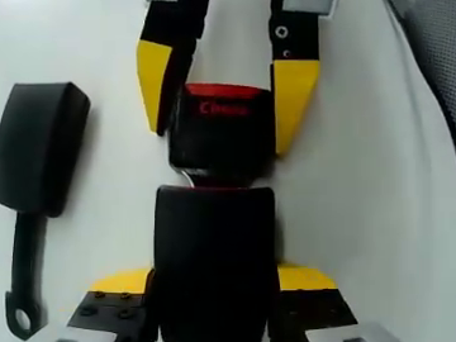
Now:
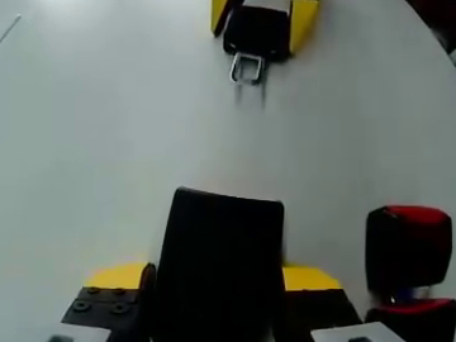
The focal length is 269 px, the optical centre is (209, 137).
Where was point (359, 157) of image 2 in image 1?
hidden
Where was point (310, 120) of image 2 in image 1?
hidden
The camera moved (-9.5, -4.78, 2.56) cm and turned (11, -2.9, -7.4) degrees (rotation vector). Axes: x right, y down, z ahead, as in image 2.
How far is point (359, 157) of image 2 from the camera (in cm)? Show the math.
Same point in image 1: hidden, so can't triangulate
Depth: about 15.7 cm
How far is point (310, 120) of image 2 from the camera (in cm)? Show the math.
Same point in image 1: hidden, so can't triangulate
Depth: about 17.3 cm
